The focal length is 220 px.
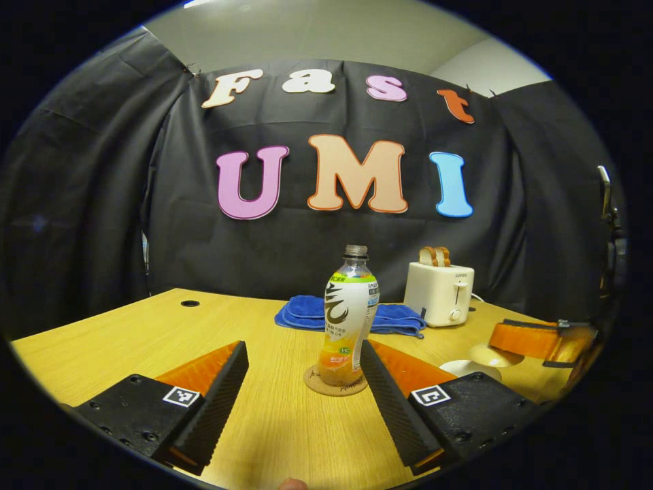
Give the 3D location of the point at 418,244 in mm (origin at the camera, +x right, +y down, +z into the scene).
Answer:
(316, -2, 700)

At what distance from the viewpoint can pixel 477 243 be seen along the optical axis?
673 mm

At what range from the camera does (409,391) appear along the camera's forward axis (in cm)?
7.5

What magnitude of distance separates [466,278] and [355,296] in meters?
0.353

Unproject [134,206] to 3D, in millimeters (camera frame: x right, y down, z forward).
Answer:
(-654, -158, 522)

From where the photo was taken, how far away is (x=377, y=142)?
2.317 ft

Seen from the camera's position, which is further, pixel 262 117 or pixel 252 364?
pixel 262 117

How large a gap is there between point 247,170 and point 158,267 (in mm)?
515

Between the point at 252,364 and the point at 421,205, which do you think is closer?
the point at 252,364

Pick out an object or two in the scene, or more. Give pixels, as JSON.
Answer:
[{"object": "water bottle", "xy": [349, 316]}]

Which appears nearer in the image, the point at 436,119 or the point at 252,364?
the point at 252,364

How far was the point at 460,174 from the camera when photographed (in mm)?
696

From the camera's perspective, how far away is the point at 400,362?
0.353ft

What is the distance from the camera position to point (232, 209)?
70.6cm

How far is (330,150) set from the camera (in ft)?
2.309

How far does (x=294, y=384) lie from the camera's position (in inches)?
8.79

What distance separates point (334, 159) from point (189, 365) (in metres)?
0.750

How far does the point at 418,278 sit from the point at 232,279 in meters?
0.591
